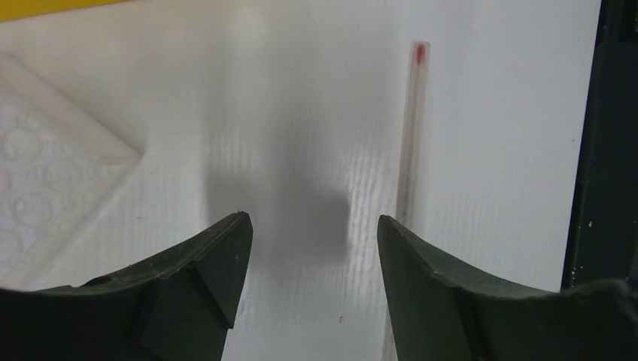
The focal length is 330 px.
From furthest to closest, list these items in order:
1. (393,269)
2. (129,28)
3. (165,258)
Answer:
(129,28) → (393,269) → (165,258)

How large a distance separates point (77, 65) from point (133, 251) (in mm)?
97

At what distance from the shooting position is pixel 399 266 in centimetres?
10.4

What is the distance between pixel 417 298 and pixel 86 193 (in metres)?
0.17

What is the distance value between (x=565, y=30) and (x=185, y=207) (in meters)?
0.24

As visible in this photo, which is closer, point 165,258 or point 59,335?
point 59,335

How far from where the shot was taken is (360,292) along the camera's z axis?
19.1 cm

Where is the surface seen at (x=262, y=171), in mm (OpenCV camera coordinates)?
(-33, -7, 177)

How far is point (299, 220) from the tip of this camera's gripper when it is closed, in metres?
0.03

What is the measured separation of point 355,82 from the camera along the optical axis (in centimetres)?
18.0

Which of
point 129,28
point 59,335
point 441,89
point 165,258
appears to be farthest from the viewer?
point 441,89

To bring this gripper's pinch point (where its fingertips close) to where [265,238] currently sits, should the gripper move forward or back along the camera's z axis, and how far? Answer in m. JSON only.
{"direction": "forward", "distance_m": 0.031}

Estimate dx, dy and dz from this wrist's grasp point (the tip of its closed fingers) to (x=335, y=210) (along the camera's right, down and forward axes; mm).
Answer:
(12, -2, 35)

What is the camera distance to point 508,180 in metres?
0.20

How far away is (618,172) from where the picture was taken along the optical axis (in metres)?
0.21

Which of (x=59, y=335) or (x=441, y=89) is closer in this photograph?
(x=59, y=335)

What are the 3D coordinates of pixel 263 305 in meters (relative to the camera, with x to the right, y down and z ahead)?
(-0.034, 0.069, 0.183)

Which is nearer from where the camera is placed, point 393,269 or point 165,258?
point 165,258

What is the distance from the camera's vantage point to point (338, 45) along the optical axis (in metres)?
0.18

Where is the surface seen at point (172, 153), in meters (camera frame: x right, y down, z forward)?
(-0.079, -0.016, 0.170)

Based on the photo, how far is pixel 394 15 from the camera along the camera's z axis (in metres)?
0.18

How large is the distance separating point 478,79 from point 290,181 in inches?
4.94

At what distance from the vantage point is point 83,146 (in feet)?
0.53

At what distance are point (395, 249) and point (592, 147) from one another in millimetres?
179

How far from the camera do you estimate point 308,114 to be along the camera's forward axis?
0.18 meters

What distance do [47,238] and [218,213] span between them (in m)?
0.09

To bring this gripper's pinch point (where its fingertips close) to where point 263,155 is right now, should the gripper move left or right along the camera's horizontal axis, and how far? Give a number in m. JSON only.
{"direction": "left", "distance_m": 0.027}
